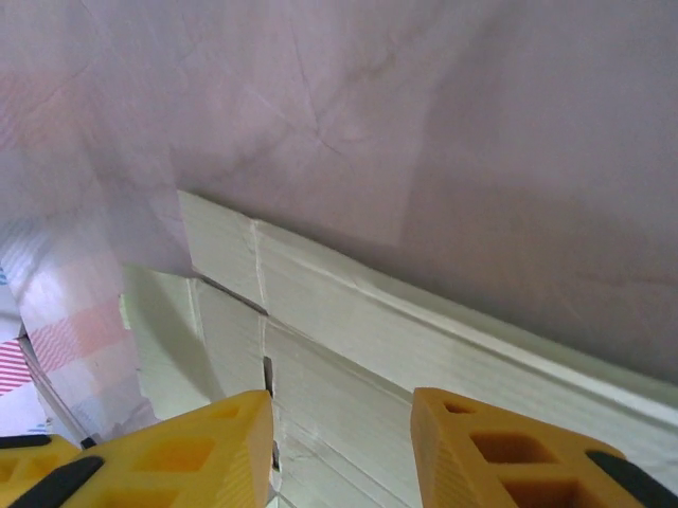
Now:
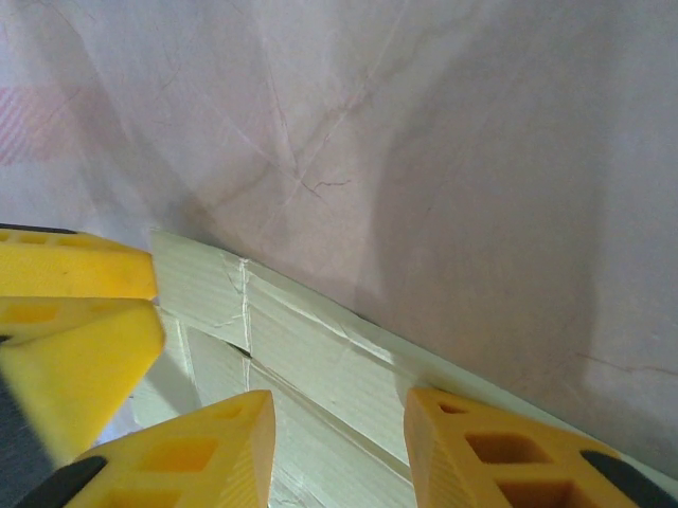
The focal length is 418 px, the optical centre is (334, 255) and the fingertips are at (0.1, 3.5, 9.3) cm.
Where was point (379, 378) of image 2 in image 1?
[391, 323]
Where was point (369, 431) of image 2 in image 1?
[385, 372]
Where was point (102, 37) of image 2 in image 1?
[114, 11]
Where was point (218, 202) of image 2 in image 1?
[237, 165]
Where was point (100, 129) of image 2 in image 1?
[110, 103]
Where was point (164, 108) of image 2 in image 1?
[182, 78]
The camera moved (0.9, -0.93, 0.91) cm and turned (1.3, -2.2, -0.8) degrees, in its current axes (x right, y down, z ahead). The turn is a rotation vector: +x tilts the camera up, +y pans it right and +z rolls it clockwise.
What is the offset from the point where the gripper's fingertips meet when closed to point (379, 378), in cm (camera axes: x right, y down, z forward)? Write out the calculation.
In image 1: (391, 323)
Lens distortion: small
With the camera's turn undone = (391, 323) rotated by (-1.3, 2.2, 0.8) degrees = (407, 334)
Shift in y = 334 - 378 = -44 px
Pixels from centre = 334 - 255 = 79 px
Depth = (focal length × move down - pixels from centre × move ahead) / shift = (418 × (-0.93) - 79 × 0.91) / (-44) = (-388.74 - 71.89) / (-44) = -460.63 / (-44) = 10.5 cm
Right of the camera = (x - centre x) × depth / focal length = (379 - 334) × 10.5 / 418 = 1.1 cm
Down from the camera = (y - centre y) × depth / focal length = (378 - 255) × 10.5 / 418 = 3.1 cm
Offset = (right, down, depth) - fingertips = (1.1, 3.1, 10.5) - (0.1, 3.5, 9.3) = (1.0, -0.4, 1.2) cm
Is that point where the fingertips would close? maybe
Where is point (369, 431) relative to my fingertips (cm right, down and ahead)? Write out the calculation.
In image 1: (385, 372)
Lens distortion: small
With the camera's turn undone = (385, 372) rotated by (-1.3, 2.2, 0.8) degrees = (400, 384)
Shift in y = 384 - 431 = -47 px
Pixels from centre = 384 - 255 = 129 px
Depth = (focal length × move down - pixels from centre × move ahead) / shift = (418 × (-0.93) - 129 × 0.91) / (-47) = (-388.74 - 117.39) / (-47) = -506.13 / (-47) = 10.8 cm
Right of the camera = (x - centre x) × depth / focal length = (369 - 334) × 10.8 / 418 = 0.9 cm
Down from the camera = (y - centre y) × depth / focal length = (431 - 255) × 10.8 / 418 = 4.5 cm
Offset = (right, down, depth) - fingertips = (0.9, 4.5, 10.8) - (0.1, 3.5, 9.3) = (0.8, 1.0, 1.5) cm
Is that point where the fingertips would close? maybe
